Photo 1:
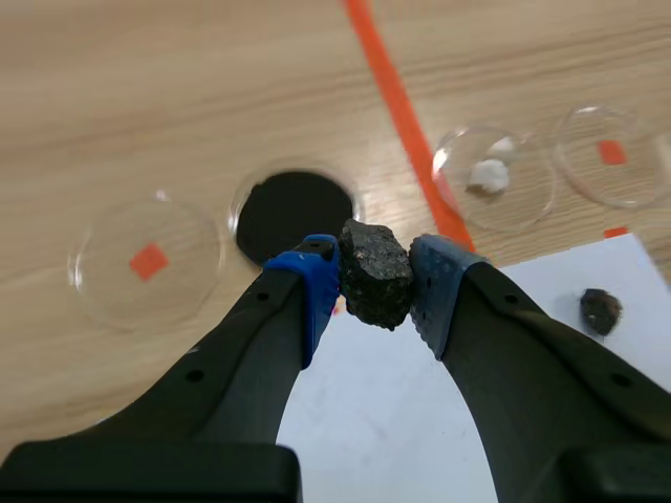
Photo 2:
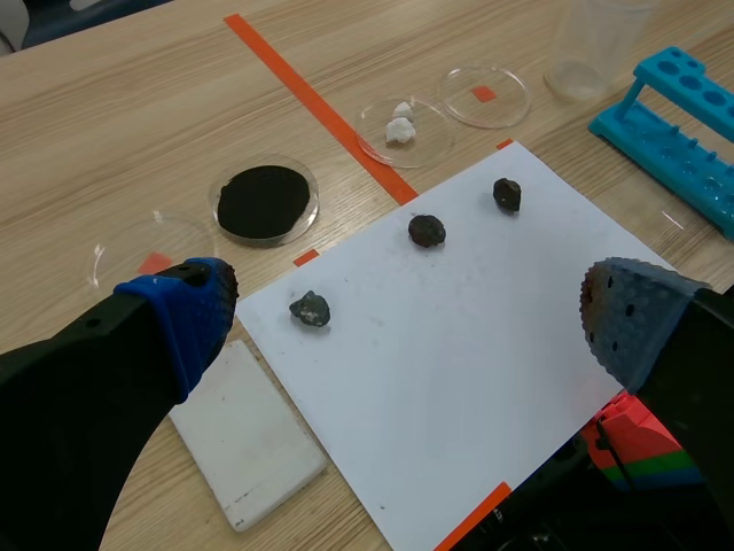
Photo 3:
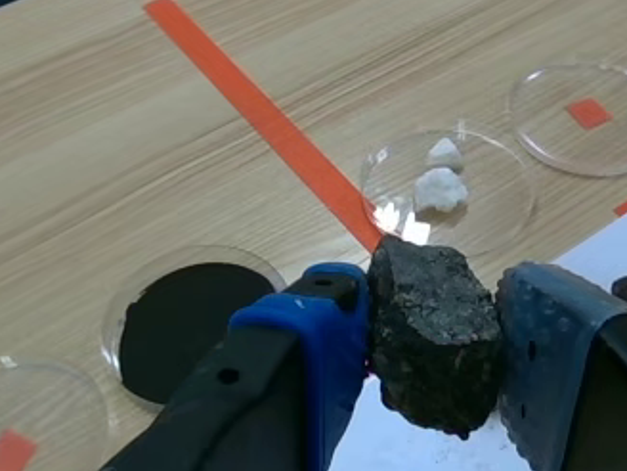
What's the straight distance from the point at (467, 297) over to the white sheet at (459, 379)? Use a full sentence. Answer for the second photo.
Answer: The straight-line distance between the point at (467, 297) and the white sheet at (459, 379) is 6.4 centimeters.
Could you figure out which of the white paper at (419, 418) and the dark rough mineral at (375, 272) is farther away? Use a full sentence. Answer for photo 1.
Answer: Of the white paper at (419, 418) and the dark rough mineral at (375, 272), the camera is farther from the white paper.
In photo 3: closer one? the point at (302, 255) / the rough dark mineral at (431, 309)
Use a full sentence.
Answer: Of the point at (302, 255) and the rough dark mineral at (431, 309), nearest the camera position is the rough dark mineral at (431, 309).
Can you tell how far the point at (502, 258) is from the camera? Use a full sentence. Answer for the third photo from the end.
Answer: Relative to the camera, the point at (502, 258) sits at a depth of 27.6 centimeters.
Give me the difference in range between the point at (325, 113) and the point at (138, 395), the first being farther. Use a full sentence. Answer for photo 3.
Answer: The depth of the point at (325, 113) minus the depth of the point at (138, 395) comes out to 11.3 centimeters.
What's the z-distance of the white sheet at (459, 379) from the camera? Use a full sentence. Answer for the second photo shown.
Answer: The white sheet at (459, 379) appears at a camera distance of 30.6 centimeters.
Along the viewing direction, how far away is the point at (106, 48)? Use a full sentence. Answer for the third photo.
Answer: The distance from the camera to the point at (106, 48) is 50.8 centimeters.
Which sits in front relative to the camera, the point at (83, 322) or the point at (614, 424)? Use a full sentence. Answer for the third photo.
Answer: When the point at (83, 322) and the point at (614, 424) are compared by distance to the camera, the closer is the point at (614, 424).
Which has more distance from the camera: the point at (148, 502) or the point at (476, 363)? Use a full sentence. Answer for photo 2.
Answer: In terms of distance to the camera, between the point at (476, 363) and the point at (148, 502) the larger belongs to the point at (476, 363).
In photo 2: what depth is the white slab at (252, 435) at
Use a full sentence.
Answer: In camera coordinates, the white slab at (252, 435) has a depth of 27.3 centimeters.
